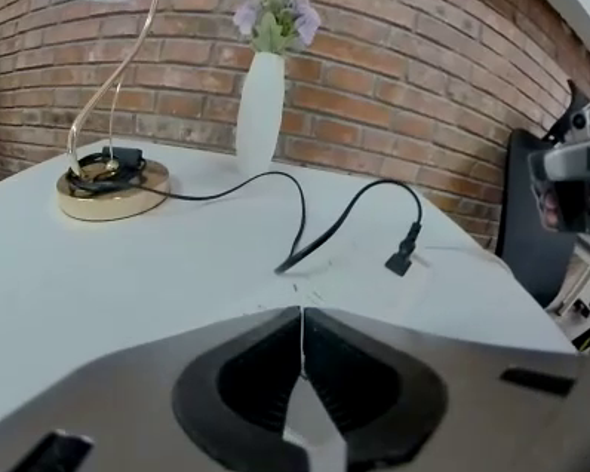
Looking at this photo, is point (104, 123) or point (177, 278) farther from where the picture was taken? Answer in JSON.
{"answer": "point (104, 123)"}

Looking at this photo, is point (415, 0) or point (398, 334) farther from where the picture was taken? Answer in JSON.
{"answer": "point (415, 0)"}

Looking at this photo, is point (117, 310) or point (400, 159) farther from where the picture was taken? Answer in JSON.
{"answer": "point (400, 159)"}

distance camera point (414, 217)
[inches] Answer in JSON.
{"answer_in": 15.0}

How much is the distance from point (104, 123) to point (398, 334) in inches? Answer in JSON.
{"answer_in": 27.9}

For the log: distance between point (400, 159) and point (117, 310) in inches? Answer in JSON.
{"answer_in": 23.5}

